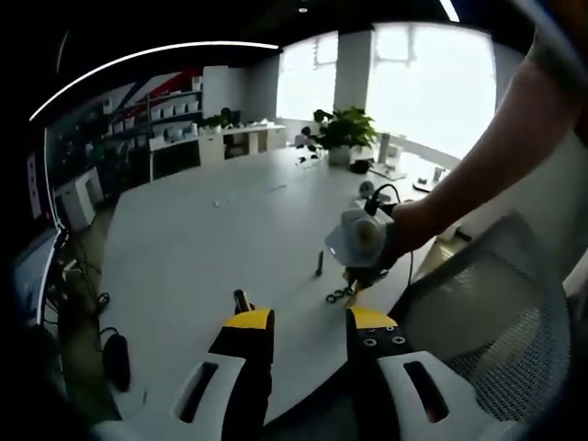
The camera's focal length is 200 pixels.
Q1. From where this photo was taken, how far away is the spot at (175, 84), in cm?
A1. 334.4 centimetres

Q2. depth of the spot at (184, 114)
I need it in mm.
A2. 3849 millimetres

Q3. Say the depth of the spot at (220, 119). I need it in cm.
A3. 286.0 centimetres

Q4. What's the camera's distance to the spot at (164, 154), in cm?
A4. 372.0 centimetres

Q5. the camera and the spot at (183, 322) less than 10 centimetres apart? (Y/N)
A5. N

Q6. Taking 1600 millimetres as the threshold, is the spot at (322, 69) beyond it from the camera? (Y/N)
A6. Y

